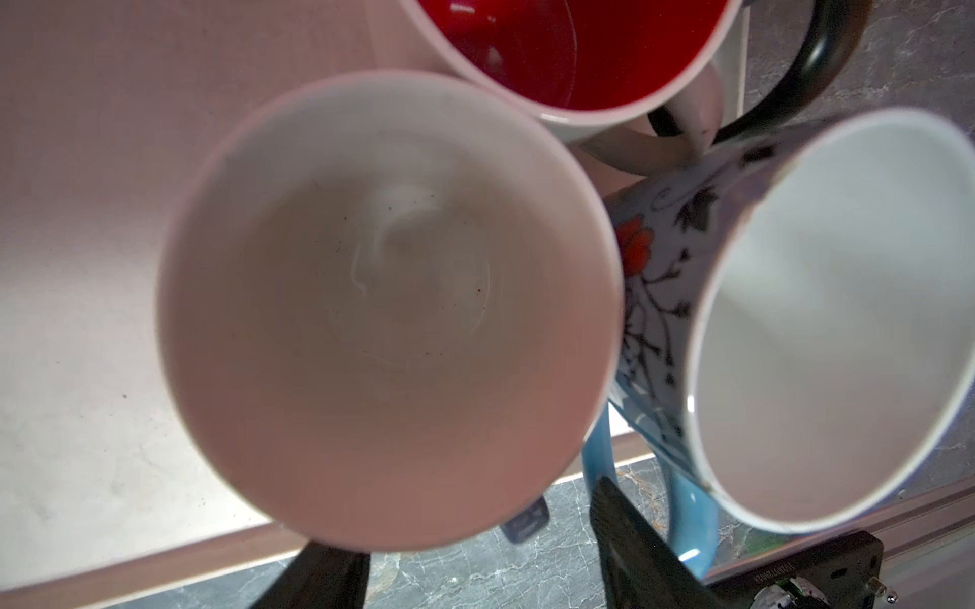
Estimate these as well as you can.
Getting the fingertips onto the blue cup at (834, 316) requires moving 98 millimetres right, 42 millimetres up and 21 millimetres forward.
